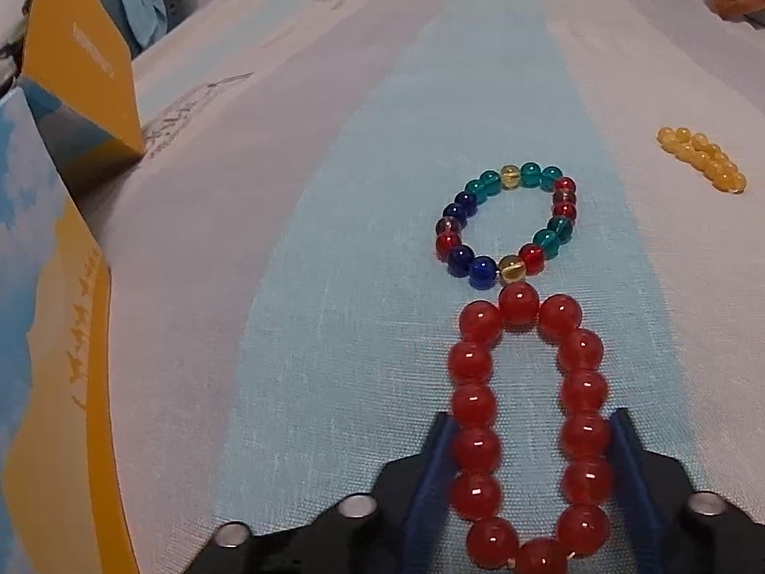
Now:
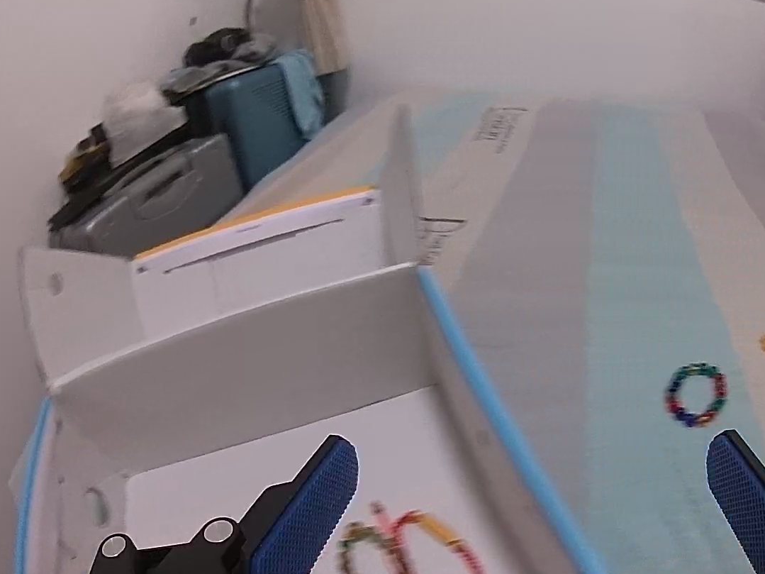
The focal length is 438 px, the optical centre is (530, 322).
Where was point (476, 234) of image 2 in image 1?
[255, 80]
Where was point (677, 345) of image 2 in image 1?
[492, 148]
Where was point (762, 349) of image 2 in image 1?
[662, 147]
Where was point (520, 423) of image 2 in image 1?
[167, 314]
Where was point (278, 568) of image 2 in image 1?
on the gripper
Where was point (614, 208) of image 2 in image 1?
[451, 26]
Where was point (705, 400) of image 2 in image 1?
[528, 230]
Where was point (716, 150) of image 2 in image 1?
out of view
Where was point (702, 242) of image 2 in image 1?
[570, 44]
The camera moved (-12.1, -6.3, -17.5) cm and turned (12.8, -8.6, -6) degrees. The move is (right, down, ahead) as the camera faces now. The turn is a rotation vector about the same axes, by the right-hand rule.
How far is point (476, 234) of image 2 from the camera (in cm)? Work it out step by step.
Match in image 1: (255, 80)
Lens distortion: too large to triangulate
Depth by eye ≈ 57.8 cm
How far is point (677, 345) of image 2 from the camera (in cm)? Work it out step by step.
Match in image 1: (492, 148)
Lens distortion: too large to triangulate
Depth by eye ≈ 40.0 cm
